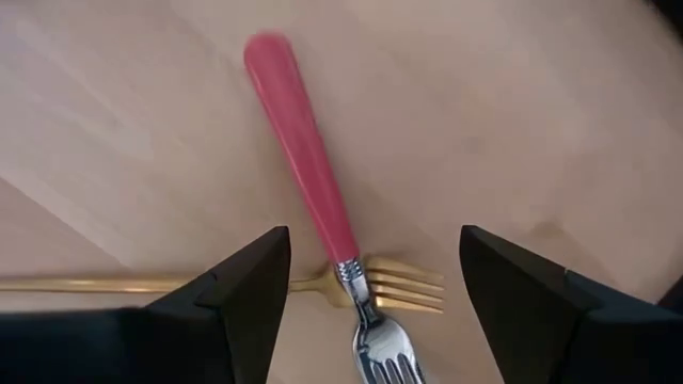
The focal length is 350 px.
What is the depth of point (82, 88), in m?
0.132
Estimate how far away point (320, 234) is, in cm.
14.7
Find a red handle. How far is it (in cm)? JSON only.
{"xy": [269, 54], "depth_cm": 13.5}
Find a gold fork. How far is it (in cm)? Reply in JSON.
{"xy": [407, 286], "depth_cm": 15.7}
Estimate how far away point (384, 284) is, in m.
0.156
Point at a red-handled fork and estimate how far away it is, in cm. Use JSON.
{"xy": [382, 348], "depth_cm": 15.6}
